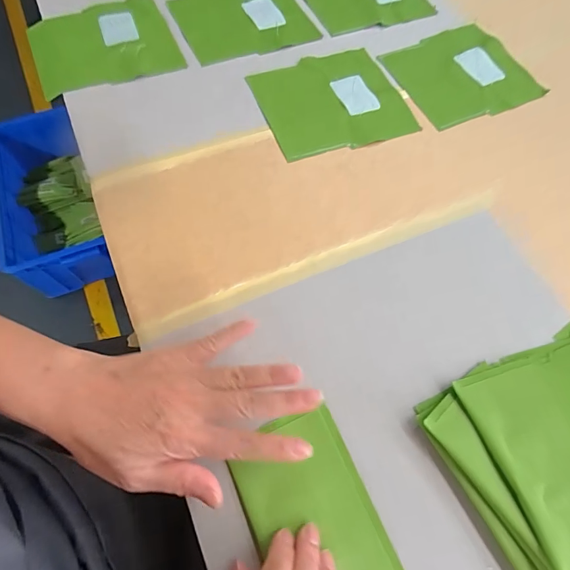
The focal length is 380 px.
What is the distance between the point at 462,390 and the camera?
0.308m

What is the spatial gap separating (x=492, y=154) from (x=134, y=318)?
1.354 feet

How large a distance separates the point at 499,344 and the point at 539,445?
0.273 ft

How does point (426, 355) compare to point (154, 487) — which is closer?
point (154, 487)

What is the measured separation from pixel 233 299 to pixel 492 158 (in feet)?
1.067

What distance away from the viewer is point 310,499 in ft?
0.898

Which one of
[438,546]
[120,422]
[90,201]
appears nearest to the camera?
[120,422]

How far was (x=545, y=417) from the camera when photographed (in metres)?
0.302

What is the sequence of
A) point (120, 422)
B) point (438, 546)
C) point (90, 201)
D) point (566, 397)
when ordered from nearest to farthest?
point (120, 422)
point (438, 546)
point (566, 397)
point (90, 201)

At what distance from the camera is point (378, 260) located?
0.361 meters

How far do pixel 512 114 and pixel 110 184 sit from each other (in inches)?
18.30

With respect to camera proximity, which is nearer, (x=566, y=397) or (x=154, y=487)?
(x=154, y=487)

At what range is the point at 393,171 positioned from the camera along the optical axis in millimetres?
408

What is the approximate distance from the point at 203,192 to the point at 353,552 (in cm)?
33.3

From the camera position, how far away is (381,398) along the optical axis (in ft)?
1.013

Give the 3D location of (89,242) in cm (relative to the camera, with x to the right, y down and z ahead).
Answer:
(-50.1, -10.9, 96.4)

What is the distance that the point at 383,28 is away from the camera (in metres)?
0.501

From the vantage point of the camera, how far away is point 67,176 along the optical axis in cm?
117.5

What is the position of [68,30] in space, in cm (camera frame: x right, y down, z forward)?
(-26.1, -30.7, 45.3)

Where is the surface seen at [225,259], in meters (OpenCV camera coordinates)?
(-0.056, -0.024, 0.356)

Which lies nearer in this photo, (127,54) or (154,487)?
(154,487)

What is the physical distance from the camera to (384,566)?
26.1cm

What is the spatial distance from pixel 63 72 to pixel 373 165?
392 millimetres
